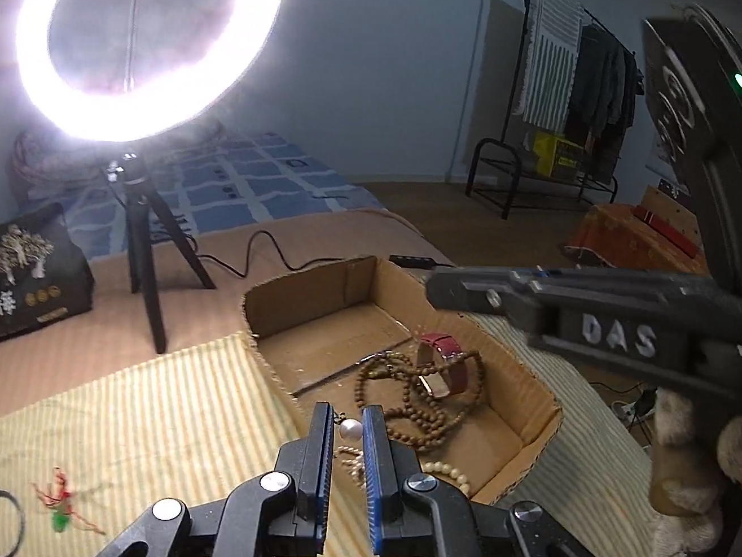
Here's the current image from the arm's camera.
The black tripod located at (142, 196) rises 175 mm from the bed.
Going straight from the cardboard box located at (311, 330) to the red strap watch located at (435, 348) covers 136 mm.
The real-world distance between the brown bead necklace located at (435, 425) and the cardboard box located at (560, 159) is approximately 2126 mm.
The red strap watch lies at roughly 283 mm from the camera.
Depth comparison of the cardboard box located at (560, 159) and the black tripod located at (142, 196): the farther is the cardboard box.
